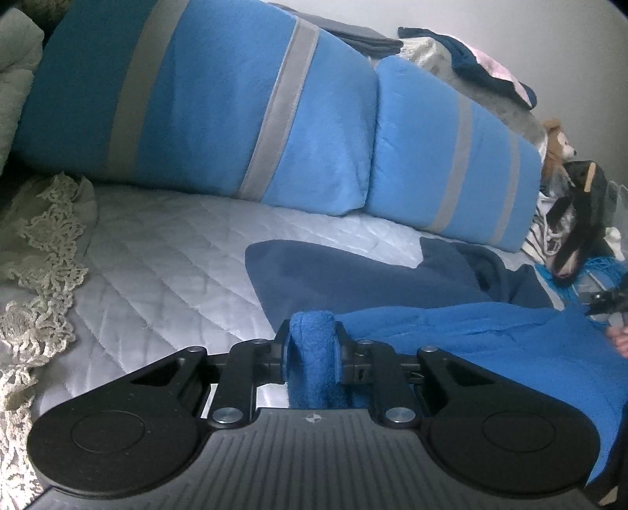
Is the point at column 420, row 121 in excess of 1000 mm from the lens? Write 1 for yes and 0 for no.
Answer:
0
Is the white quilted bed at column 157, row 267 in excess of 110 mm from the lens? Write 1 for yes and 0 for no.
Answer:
1
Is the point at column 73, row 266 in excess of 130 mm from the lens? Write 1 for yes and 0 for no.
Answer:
1
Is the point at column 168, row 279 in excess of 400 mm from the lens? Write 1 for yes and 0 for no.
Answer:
0
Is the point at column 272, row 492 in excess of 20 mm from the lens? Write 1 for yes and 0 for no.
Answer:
1
